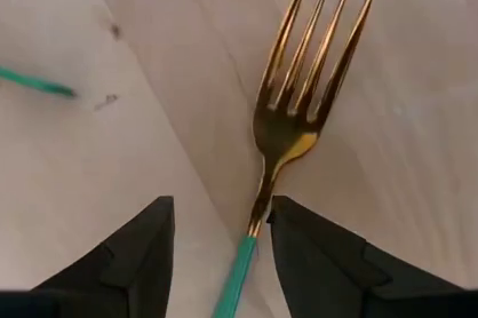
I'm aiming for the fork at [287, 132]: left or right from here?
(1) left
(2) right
(2)
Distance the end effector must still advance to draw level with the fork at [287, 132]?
0.3 inches
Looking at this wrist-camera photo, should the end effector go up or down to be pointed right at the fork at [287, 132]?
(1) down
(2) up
(2)
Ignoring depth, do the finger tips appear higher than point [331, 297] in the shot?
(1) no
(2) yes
(2)
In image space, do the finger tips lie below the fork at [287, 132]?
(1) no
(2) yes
(2)
